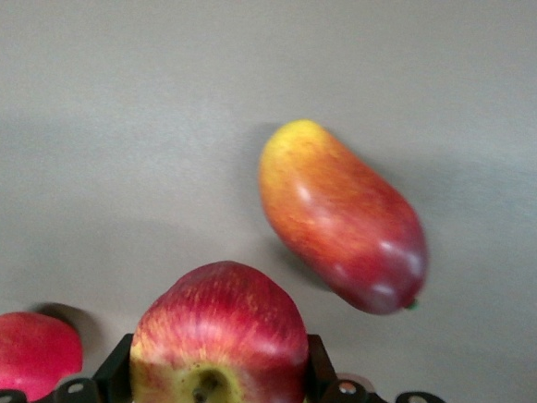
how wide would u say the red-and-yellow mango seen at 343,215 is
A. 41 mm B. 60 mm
B
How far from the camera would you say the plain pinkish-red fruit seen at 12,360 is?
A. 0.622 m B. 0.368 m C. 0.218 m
C
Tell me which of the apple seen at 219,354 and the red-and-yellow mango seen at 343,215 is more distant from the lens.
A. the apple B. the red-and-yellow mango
B
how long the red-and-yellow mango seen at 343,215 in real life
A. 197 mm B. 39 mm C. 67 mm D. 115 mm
D
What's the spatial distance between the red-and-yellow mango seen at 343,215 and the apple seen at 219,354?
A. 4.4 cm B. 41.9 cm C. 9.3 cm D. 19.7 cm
C
